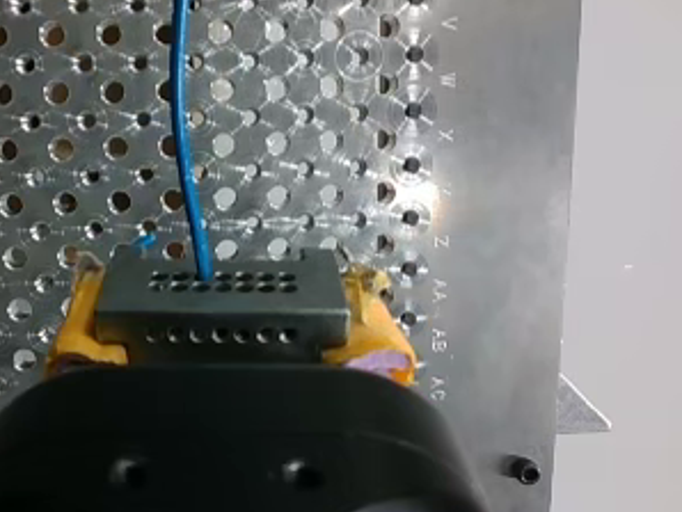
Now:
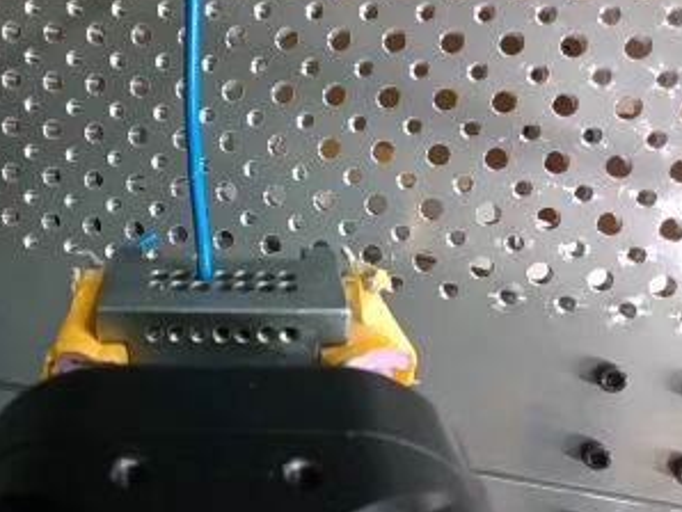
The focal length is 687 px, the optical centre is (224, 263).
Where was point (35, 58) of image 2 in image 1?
out of view
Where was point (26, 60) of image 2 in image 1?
out of view
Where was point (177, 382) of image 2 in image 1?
on the gripper
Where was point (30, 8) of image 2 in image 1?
out of view
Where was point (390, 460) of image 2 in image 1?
on the gripper
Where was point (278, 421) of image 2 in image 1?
on the gripper
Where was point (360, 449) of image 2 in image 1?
on the gripper
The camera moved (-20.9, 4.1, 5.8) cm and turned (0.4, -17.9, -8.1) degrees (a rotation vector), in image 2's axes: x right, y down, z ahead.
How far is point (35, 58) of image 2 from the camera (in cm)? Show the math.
Match in image 1: out of view, so can't triangulate
Depth: about 30.3 cm
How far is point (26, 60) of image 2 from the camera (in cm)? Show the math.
Match in image 1: out of view, so can't triangulate
Depth: about 30.1 cm
